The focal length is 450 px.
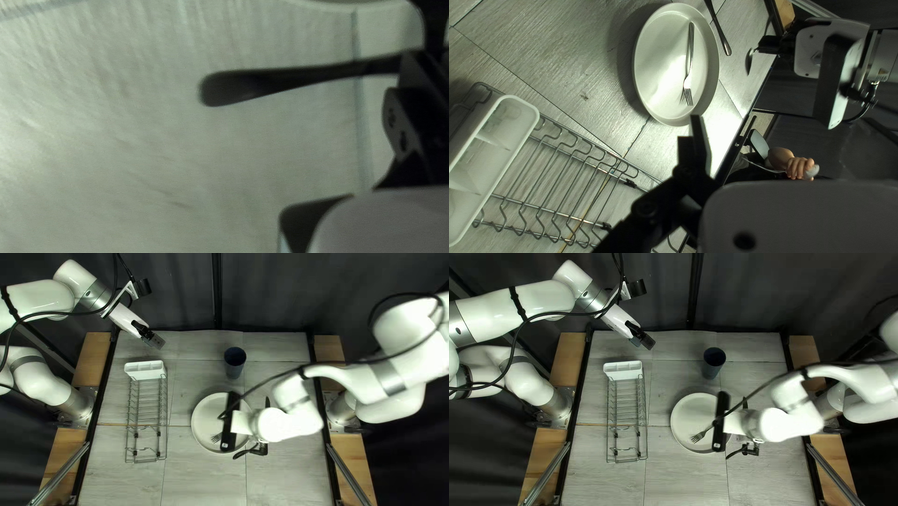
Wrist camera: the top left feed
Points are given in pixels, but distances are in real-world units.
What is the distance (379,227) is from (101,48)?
0.222 metres

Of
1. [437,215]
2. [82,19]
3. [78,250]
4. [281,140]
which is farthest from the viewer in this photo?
[78,250]

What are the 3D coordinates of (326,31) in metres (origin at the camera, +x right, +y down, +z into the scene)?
(0.066, -0.061, 0.283)

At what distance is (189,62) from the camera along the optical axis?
0.917 feet

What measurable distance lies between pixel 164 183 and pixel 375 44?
17.3cm

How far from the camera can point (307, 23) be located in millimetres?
278

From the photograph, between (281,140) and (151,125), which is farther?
(281,140)

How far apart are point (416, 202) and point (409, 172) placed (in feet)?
0.101

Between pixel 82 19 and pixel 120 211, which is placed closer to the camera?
pixel 82 19

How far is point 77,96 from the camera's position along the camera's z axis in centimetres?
28.0

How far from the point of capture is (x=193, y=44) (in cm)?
27.3

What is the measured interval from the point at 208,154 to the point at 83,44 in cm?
11.2

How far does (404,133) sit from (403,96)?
0.056ft

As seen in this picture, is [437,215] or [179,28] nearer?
[437,215]

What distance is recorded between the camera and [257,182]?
0.340 metres

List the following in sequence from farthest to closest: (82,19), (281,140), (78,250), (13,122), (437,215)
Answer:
(78,250) > (281,140) > (13,122) > (82,19) > (437,215)

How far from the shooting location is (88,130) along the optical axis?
0.294 metres

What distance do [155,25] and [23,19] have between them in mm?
71

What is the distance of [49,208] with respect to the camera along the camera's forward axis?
1.054ft

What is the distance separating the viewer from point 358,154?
342 mm

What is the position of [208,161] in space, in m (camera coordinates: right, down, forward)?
(-0.011, 0.024, 0.322)

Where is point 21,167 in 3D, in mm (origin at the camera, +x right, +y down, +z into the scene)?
(-129, 26, 301)

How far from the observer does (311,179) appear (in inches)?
13.66
